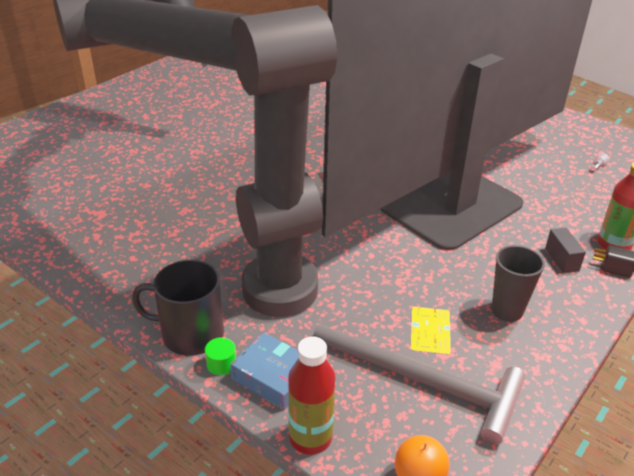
What's the distance between the cylinder seen at x=219, y=355 and the bolt seen at x=600, y=161? A rough figure will do. 85 centimeters
Out of the bolt seen at x=600, y=161 and the cylinder seen at x=219, y=355, which one is the farther away? The bolt
Compute the depth of the box seen at x=265, y=369 in camera coordinates. A rough figure will do. 89 centimeters
Say the depth of the spot at x=147, y=297. A rough figure will do. 103 centimeters
